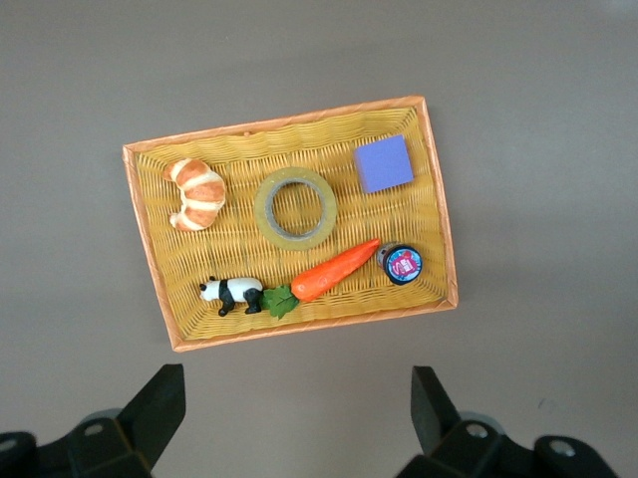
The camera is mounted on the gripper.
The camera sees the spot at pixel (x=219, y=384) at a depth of 59.5 cm.
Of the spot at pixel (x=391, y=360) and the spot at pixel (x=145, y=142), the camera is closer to the spot at pixel (x=145, y=142).
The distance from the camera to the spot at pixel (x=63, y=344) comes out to 58.5 cm.
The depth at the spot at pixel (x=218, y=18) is 53.4 cm.
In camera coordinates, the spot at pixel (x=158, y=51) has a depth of 53.8 cm.
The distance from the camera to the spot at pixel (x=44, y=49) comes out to 53.7 cm.
